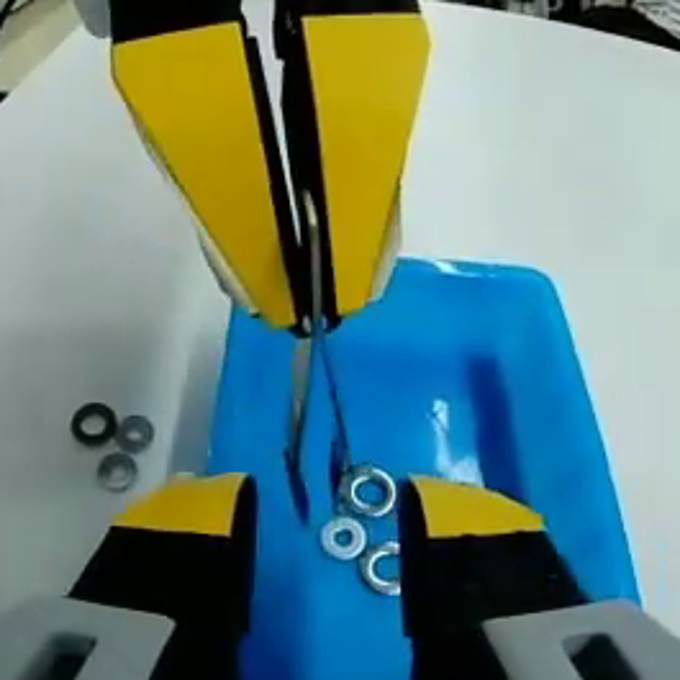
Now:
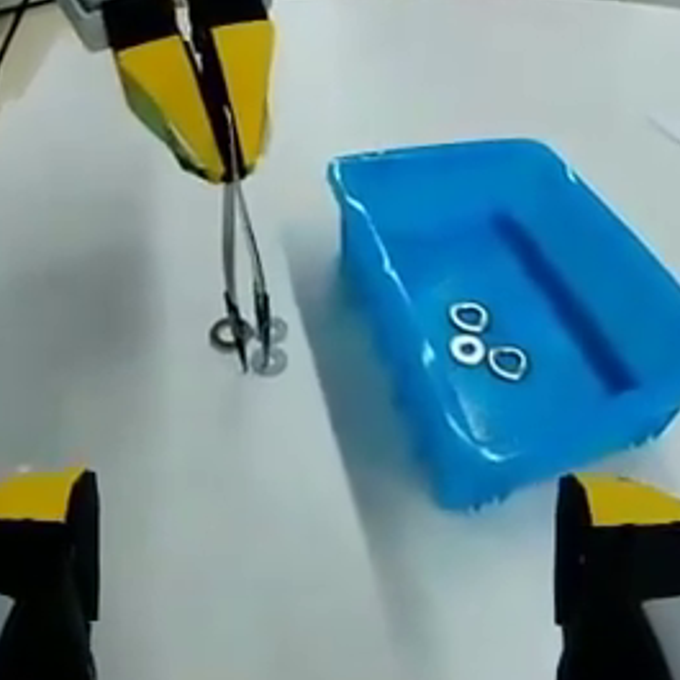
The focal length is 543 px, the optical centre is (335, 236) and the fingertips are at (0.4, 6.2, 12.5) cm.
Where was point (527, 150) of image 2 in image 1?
[528, 282]
